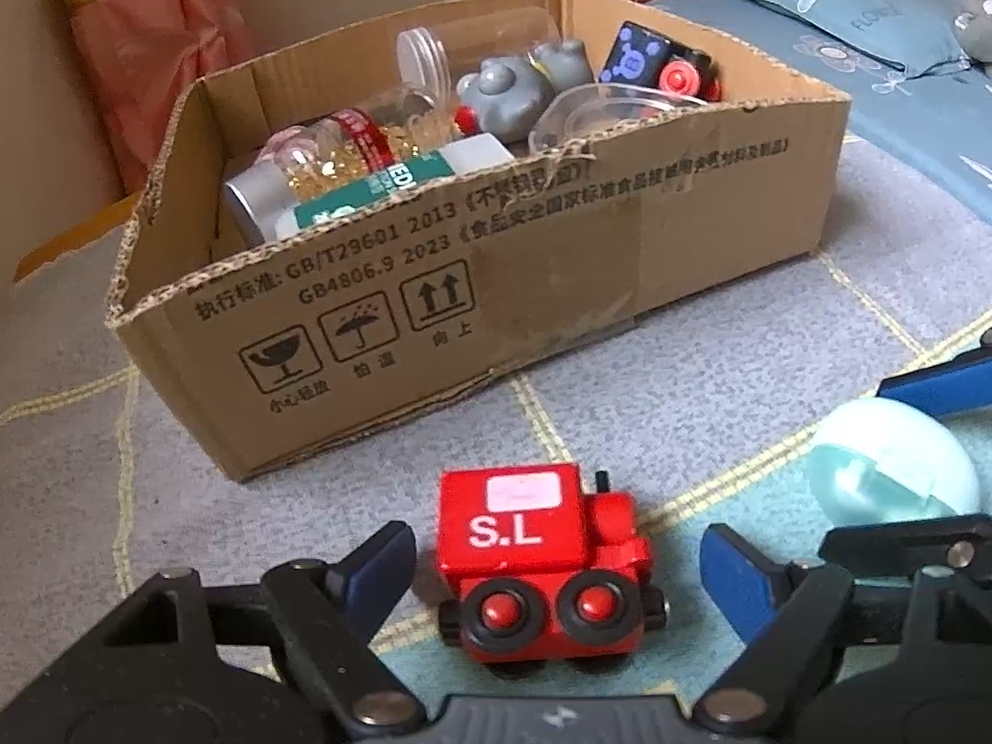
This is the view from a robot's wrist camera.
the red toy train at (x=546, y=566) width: 4.9 cm
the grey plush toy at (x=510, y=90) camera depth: 24.4 cm
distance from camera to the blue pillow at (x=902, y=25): 74.1 cm
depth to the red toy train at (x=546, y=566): 13.3 cm
